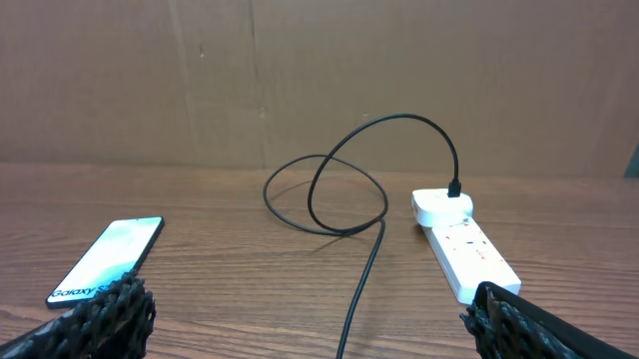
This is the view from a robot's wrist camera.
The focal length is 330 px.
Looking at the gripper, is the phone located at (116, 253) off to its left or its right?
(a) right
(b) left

(b) left

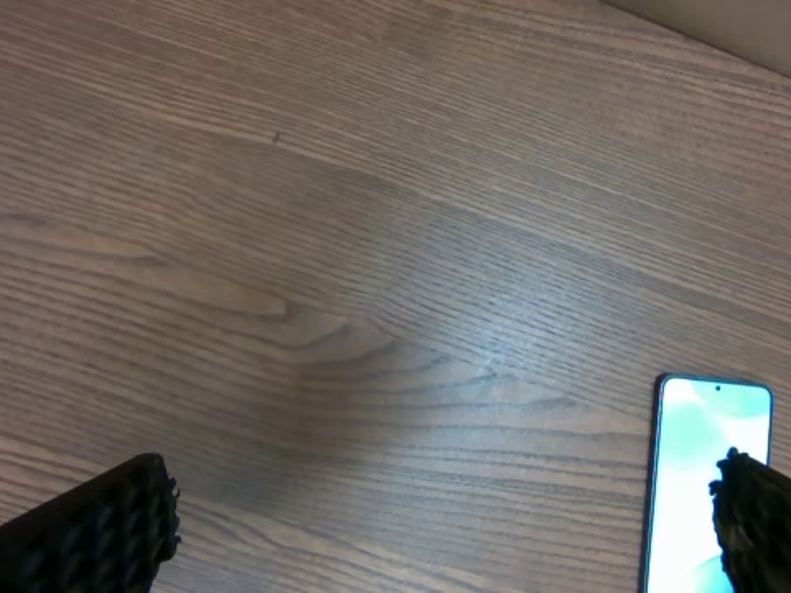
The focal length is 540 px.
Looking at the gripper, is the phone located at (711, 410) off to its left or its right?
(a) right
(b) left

(a) right

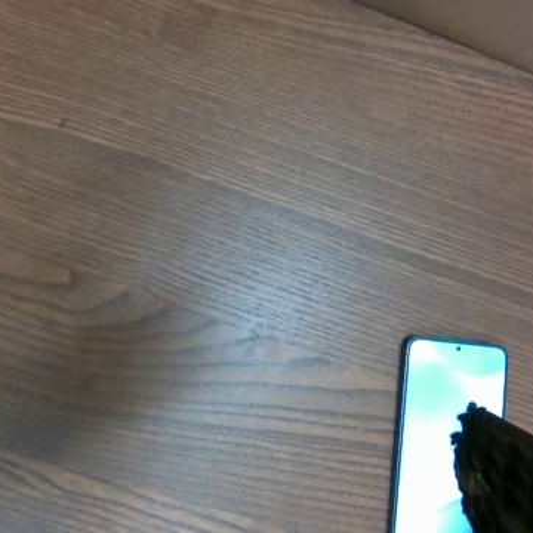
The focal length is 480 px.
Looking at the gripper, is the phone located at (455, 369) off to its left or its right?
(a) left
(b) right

(b) right

